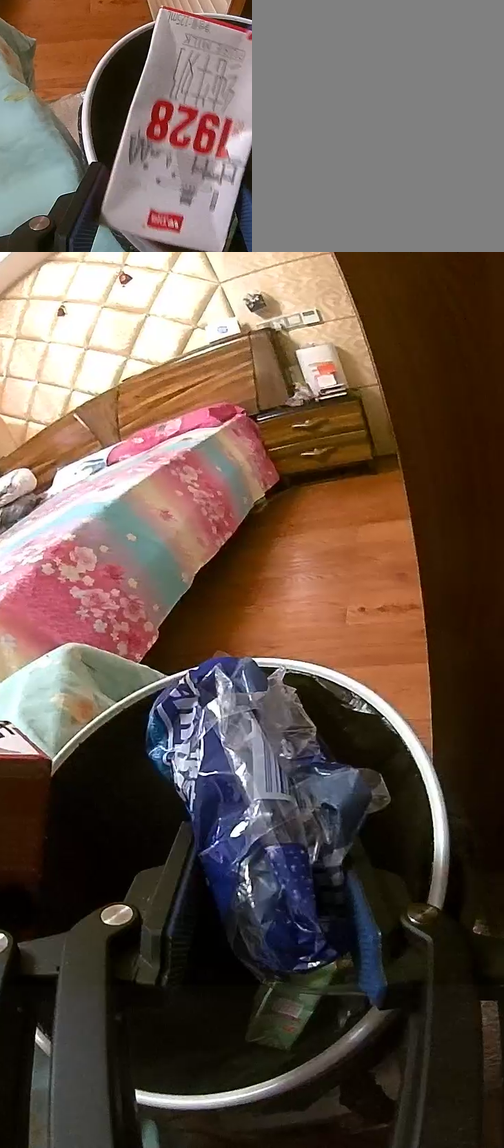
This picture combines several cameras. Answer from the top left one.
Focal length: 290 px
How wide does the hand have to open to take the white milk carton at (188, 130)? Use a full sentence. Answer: To fit around the white milk carton at (188, 130), the fingers should spread 0.045 metres.
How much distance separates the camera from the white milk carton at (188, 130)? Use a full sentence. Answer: Along the camera's viewing axis, the white milk carton at (188, 130) is 0.101 metres out.
